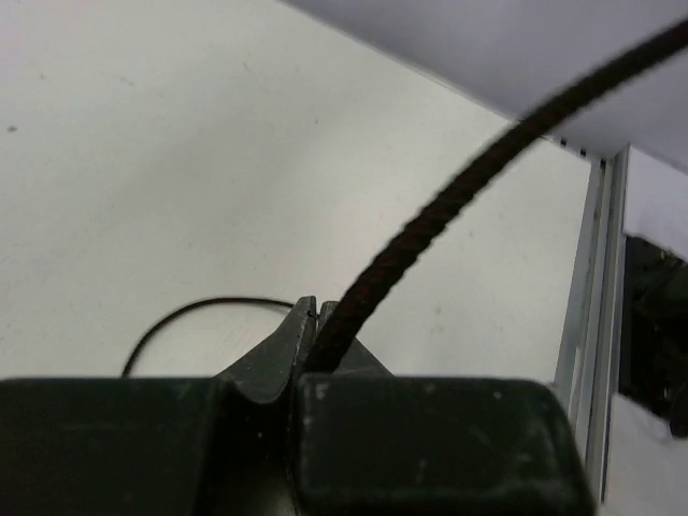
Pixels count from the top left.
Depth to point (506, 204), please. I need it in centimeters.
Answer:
~43.8 cm.
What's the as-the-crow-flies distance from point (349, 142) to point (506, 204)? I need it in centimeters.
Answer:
~17.6 cm.
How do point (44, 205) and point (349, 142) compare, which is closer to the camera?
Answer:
Point (44, 205).
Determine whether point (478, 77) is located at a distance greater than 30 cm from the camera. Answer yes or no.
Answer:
Yes.
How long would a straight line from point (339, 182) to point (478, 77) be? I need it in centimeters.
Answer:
~33.3 cm.
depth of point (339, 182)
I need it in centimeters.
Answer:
~39.5 cm.
